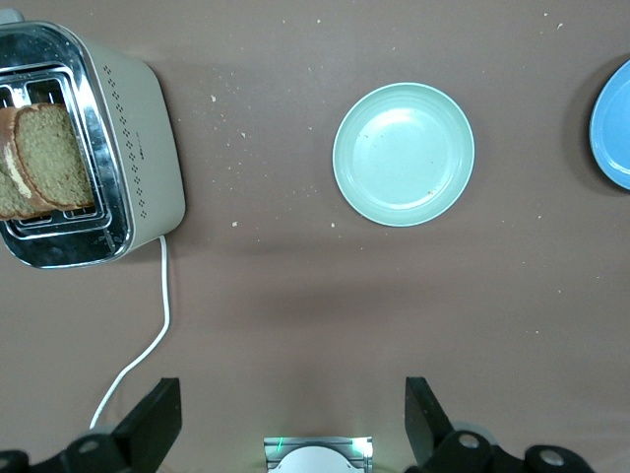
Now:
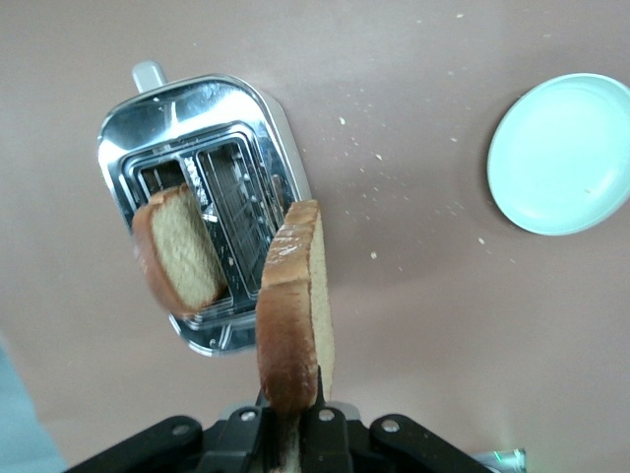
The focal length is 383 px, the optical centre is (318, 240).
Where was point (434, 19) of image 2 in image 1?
[297, 21]
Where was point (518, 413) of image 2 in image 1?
[365, 400]
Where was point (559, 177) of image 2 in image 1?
[403, 175]
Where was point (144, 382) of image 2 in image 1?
[22, 314]
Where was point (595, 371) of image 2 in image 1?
[438, 368]
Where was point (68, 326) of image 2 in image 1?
out of view
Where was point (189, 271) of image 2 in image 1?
[6, 181]
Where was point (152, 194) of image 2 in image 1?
out of view
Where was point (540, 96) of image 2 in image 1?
[384, 98]
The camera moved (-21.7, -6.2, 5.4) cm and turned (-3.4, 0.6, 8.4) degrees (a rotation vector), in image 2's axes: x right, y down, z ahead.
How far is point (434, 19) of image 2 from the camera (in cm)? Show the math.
Match in image 1: (297, 21)
Lens distortion: small
Corrected for the turn = (297, 21) rotated by (3.4, -0.6, -8.4) degrees = (257, -4)
Disparity in x = 257 - 434 = -177 px
Pixels from centre = 257 - 318 = -61 px
Depth = (focal length * move right - pixels from centre * move ahead) / disparity = (383 * (-21.7) - (-61) * 5.4) / (-177) = (-8311.1 - (-329.4)) / (-177) = -7981.7 / (-177) = 45.1 cm
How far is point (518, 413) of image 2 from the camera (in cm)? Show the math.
Match in image 1: (365, 400)
Lens distortion: small
Corrected for the turn = (365, 400) rotated by (3.4, -0.6, -8.4) degrees = (381, 366)
Disparity in x = 381 - 518 = -137 px
Pixels from centre = 381 - 318 = 63 px
Depth = (focal length * move right - pixels from centre * move ahead) / disparity = (383 * (-21.7) - 63 * 5.4) / (-137) = (-8311.1 - 340.2) / (-137) = -8651.3 / (-137) = 63.1 cm
